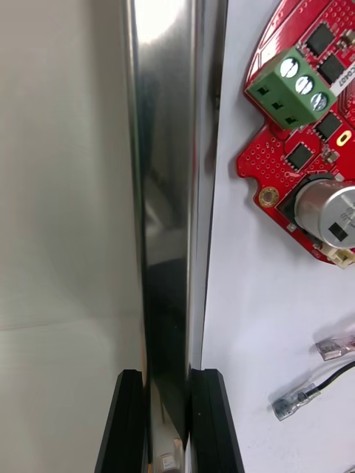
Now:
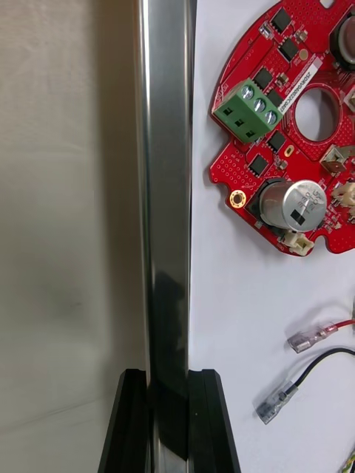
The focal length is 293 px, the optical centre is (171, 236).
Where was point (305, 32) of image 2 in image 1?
out of view
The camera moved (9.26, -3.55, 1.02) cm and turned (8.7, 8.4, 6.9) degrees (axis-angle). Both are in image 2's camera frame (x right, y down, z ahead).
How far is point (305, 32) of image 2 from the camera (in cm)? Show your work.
Match in image 1: out of view, so can't triangulate
Depth by eye ≈ 10.8 cm
